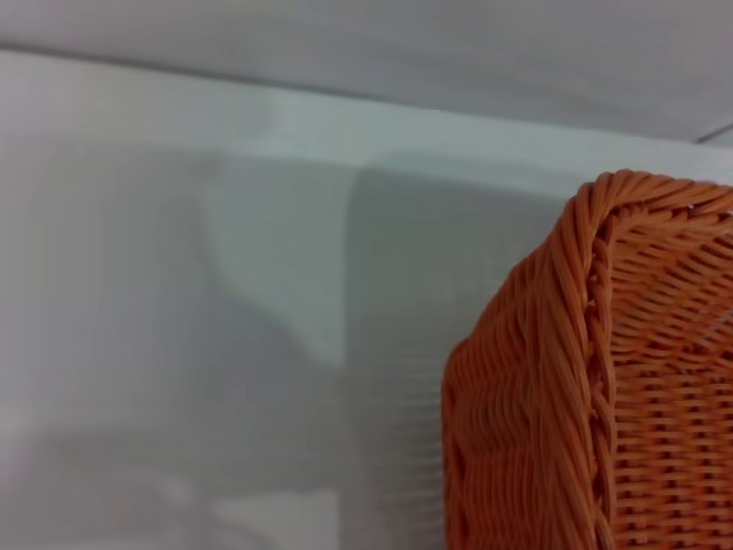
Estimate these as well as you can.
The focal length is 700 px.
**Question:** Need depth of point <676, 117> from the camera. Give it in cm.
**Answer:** 35.0 cm

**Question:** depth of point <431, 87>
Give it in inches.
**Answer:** 12.4 in

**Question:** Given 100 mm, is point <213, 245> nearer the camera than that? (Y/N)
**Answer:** N

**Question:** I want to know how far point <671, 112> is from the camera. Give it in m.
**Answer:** 0.344 m

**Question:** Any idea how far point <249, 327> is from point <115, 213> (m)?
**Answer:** 0.070 m

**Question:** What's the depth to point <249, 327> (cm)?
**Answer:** 28.7 cm

